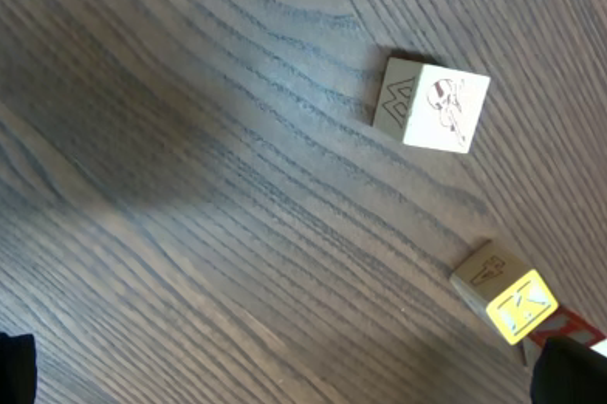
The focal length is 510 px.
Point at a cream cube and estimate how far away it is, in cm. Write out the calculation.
Location: (432, 107)
Edges: (379, 94), (478, 118)
Apparent size = √((478 - 379)² + (118 - 94)²) = 102 px
True size ≈ 4.0 cm
Distance from the camera = focal length × true size / apparent size = 510 × 4.0 / 102 = 20.0 cm
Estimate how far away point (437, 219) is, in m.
0.242
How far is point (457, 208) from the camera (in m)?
0.243
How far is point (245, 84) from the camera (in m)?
0.201
